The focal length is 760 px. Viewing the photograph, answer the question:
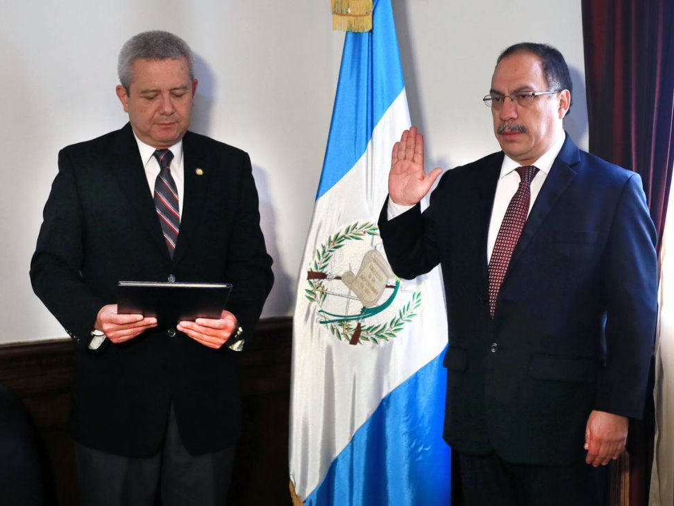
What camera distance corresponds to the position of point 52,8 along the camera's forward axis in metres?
2.66

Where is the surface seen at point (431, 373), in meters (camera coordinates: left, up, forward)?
(-0.35, -0.45, 2.81)

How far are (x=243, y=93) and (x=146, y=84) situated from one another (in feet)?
3.39

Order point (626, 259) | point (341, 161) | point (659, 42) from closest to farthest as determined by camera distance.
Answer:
point (626, 259) → point (659, 42) → point (341, 161)

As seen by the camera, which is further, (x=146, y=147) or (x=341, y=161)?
(x=341, y=161)

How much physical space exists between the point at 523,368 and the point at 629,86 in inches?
42.7

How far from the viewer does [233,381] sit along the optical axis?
7.39 feet

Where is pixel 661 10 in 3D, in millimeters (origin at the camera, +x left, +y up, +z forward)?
(-1024, 762, 2394)

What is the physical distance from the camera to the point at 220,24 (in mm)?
3110

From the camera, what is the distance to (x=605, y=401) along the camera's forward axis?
6.28ft

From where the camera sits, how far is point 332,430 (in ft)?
9.43

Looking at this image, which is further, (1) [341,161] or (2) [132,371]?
(1) [341,161]

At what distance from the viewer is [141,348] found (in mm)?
2115

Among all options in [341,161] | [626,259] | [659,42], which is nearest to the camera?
[626,259]

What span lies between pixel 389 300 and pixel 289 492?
1.08 m

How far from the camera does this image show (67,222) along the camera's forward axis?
2.09 m

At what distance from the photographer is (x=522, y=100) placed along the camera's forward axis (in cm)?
212

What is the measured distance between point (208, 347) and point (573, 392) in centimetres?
100

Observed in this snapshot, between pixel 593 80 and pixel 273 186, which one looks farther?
pixel 273 186

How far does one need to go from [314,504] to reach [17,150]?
1.67 metres

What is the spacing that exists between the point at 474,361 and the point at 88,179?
1.19m

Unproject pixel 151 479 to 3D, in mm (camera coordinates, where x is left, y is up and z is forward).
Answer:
(522, -638, 2144)

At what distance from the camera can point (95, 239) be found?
6.99 ft
